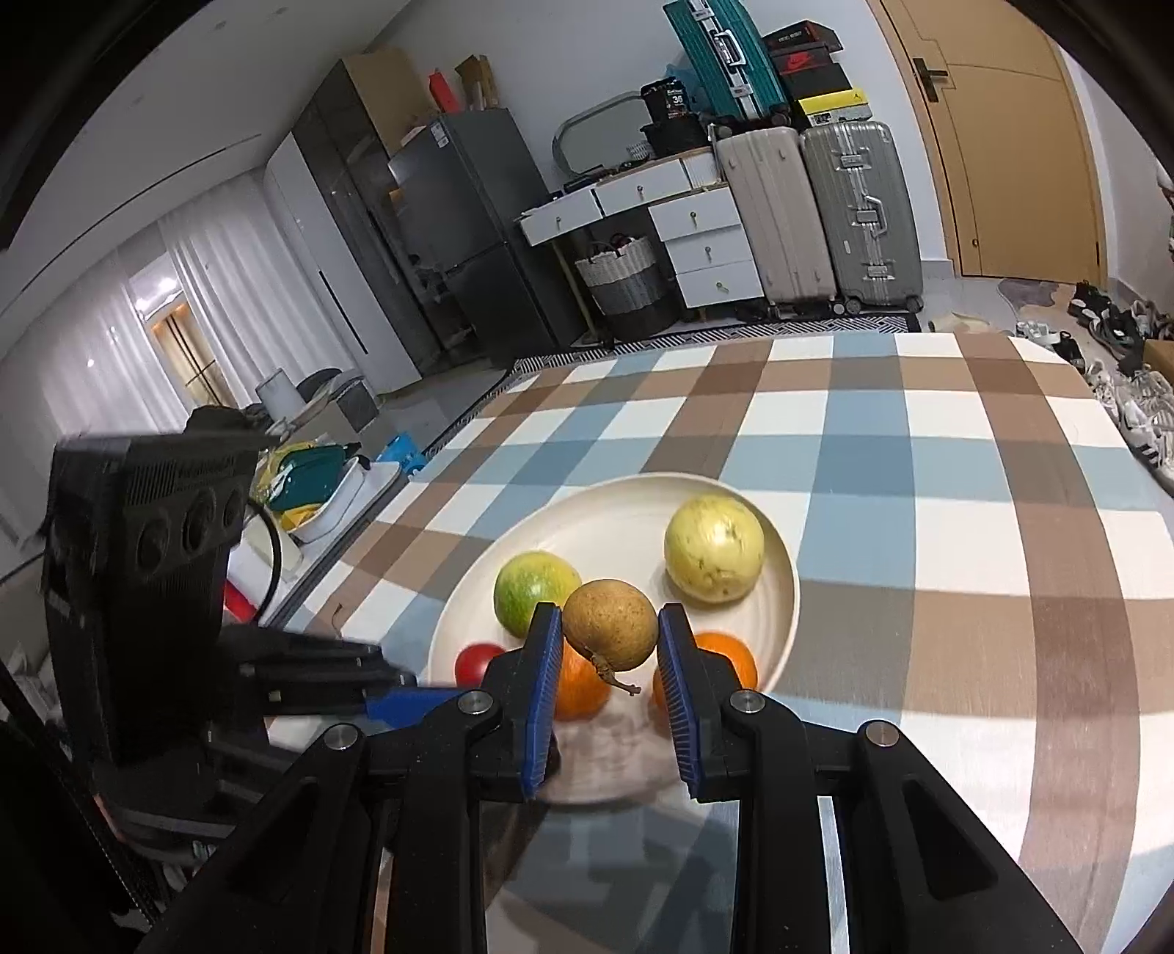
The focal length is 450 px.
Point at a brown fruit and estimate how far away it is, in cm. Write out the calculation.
Pixel: (609, 621)
Endpoints: (595, 667), (624, 582)
Size in the image = √((624 - 595)² + (667 - 582)²) = 90 px
Real size ≈ 2.4 cm
Distance = focal length · real size / size in the image = 450 · 2.4 / 90 = 12.0 cm
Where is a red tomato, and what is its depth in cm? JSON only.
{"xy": [475, 657], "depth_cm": 21.1}
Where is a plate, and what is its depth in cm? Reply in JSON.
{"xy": [609, 528], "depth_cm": 28.6}
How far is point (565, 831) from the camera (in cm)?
15.6
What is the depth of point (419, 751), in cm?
6.4
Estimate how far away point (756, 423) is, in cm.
33.0
